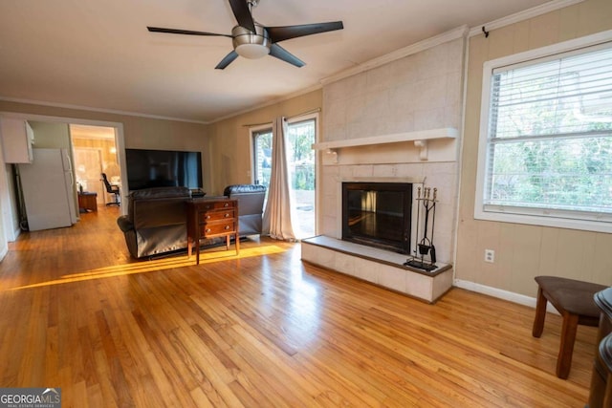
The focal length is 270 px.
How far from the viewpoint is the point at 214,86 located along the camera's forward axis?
13.4ft

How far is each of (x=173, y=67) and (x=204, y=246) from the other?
2.48 meters

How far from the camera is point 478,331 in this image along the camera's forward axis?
1996 millimetres

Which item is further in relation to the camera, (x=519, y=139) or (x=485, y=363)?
(x=519, y=139)

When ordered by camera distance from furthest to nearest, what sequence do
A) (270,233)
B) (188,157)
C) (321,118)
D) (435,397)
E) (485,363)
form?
(188,157) → (270,233) → (321,118) → (485,363) → (435,397)

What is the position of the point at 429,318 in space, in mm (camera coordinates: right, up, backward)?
(988, -916, -2168)

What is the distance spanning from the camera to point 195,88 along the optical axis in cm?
418

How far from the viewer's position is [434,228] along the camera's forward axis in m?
2.77

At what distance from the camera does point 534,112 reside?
7.45 ft

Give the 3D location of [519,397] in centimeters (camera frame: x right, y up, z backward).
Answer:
(111, -101, -141)

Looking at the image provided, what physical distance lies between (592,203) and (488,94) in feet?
3.86

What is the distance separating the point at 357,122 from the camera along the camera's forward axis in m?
3.37

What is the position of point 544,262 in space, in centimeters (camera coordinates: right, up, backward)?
(197, -48, -225)

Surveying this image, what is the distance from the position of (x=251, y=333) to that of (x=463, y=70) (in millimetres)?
2928

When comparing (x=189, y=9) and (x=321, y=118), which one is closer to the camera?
(x=189, y=9)

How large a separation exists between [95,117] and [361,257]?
5822mm

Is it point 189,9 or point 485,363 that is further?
point 189,9

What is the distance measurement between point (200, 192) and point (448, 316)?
5.81m

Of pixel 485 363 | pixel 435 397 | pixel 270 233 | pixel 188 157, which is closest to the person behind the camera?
pixel 435 397

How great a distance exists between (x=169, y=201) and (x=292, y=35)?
262 cm

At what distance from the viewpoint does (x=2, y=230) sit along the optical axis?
391cm

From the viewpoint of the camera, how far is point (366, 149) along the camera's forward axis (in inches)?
130

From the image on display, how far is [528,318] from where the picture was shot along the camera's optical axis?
2148 mm
